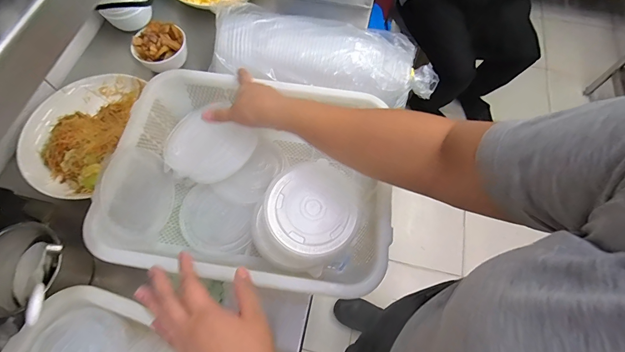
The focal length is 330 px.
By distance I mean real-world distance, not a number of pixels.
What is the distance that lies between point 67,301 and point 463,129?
0.50 meters

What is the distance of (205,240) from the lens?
522mm

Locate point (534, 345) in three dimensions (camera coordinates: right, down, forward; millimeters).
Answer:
(112, 86, 164)

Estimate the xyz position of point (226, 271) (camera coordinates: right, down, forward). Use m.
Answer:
(-0.110, 0.122, 0.418)

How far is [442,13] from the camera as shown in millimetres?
1183

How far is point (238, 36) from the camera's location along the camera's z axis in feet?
1.77

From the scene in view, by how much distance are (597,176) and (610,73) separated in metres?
1.84

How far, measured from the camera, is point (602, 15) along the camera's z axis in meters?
1.83

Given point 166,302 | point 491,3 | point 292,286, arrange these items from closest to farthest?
point 166,302
point 292,286
point 491,3

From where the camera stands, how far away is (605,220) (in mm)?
180

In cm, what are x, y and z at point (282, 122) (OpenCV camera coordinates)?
(-3.8, -6.8, 41.4)

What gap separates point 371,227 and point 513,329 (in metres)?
0.29

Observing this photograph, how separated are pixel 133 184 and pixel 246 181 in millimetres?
171

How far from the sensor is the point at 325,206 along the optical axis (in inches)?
18.11

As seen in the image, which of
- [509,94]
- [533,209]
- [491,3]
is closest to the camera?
[533,209]

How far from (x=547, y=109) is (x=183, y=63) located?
1.91 meters

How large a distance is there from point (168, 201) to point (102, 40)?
0.42 meters

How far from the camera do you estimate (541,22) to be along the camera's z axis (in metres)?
1.98

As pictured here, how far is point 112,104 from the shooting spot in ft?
2.06

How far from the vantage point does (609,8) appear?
70.78 inches

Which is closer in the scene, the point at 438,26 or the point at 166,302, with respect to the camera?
the point at 166,302

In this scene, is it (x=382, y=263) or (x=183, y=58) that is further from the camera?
(x=183, y=58)

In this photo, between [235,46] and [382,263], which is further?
[235,46]
